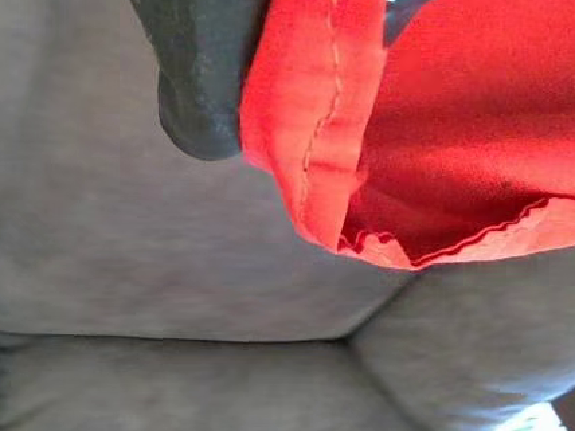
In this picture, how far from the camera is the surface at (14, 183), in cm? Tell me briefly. Approximately 47.6 centimetres.
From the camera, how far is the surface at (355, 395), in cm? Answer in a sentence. The depth is 91.7 centimetres.
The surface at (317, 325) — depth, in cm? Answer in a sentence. It's about 92.0 centimetres away.
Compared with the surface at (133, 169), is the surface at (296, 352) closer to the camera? no
